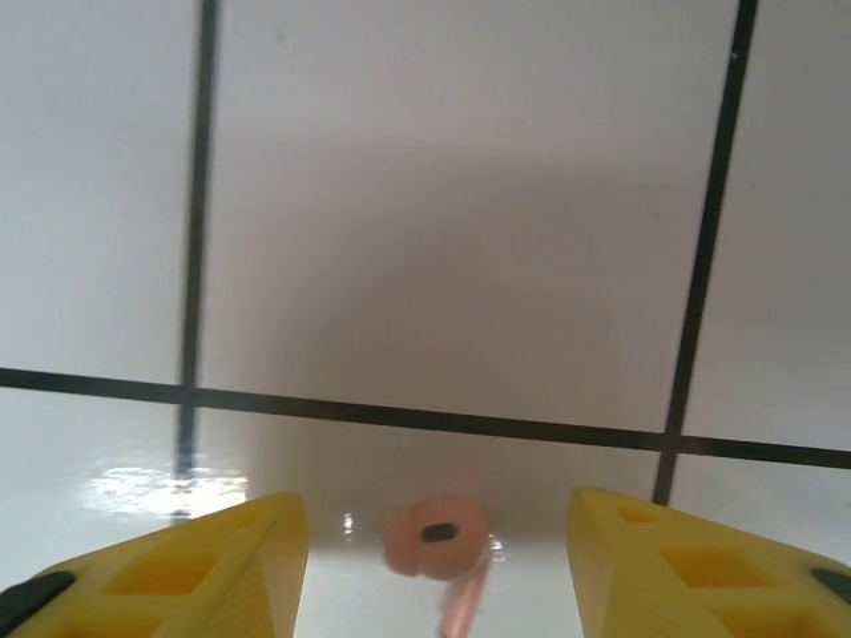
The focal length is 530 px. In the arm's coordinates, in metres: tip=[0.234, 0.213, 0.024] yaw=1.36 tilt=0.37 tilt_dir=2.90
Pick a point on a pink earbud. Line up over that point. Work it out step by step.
Pink earbud: pixel (434, 537)
Spot straight below the gripper: (435, 494)
Offset right in the picture ~ -0.001 m
Offset up in the picture ~ -0.006 m
Picture right, in the arm's axes = (cos(yaw), sin(yaw)) = (cos(1.36), sin(1.36)) = (0.209, 0.978)
Picture up, in the arm's axes = (-sin(yaw), cos(yaw)) = (-0.978, 0.209)
Move = offset right * picture right + offset up * picture up = -0.001 * (0.209, 0.978) + (-0.006) * (-0.978, 0.209) = (0.006, -0.002) m
Goal = tip + move = (0.234, 0.213) + (0.006, -0.002) = (0.240, 0.211) m
Distance to move = sqrt(0.006**2 + (-0.002)**2) = 0.006 m
Lined up already (within 0.02 m)? 0.006 < 0.02, so yes
